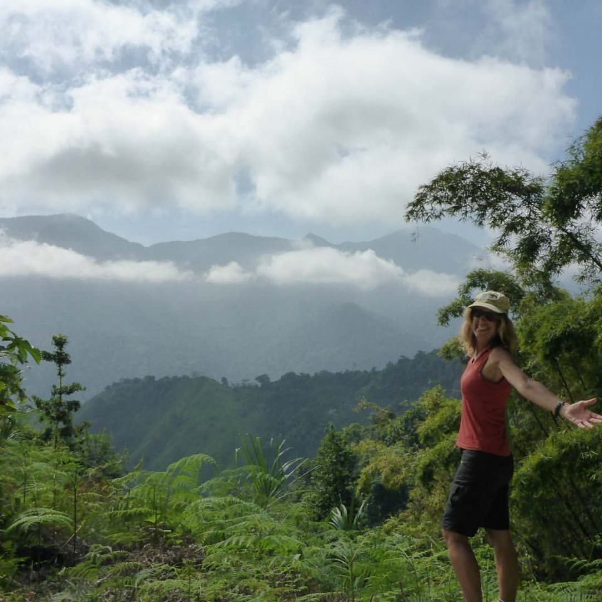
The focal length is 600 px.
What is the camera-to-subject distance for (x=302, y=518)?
13.3 feet

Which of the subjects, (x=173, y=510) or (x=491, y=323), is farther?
(x=173, y=510)

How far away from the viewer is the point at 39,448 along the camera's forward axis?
5391 millimetres

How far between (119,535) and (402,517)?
16100mm

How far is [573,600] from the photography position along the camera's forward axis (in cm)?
292

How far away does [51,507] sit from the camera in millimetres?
3994

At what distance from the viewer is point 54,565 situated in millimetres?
3457

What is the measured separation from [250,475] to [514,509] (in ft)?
12.8

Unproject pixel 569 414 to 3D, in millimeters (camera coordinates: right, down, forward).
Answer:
(1024, 432, 2303)

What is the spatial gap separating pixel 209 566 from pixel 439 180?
6.12m

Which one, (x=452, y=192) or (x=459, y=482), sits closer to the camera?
(x=459, y=482)

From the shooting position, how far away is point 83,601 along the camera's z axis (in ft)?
8.68

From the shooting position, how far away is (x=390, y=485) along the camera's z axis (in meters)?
15.3

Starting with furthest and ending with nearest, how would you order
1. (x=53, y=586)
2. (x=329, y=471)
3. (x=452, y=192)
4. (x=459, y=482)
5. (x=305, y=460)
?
(x=329, y=471), (x=452, y=192), (x=305, y=460), (x=53, y=586), (x=459, y=482)

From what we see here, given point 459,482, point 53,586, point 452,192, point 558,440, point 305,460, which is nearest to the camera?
point 459,482

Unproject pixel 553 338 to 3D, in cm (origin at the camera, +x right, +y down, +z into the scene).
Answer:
(223, 33, 533)

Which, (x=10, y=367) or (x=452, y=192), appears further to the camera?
(x=452, y=192)

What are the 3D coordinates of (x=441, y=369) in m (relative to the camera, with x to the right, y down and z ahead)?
(17.96, 8.68, 77.06)

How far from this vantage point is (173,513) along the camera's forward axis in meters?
4.07

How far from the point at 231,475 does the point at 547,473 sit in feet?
8.83

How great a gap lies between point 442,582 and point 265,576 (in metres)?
0.94

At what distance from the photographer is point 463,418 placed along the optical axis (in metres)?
2.66

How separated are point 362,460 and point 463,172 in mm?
15166
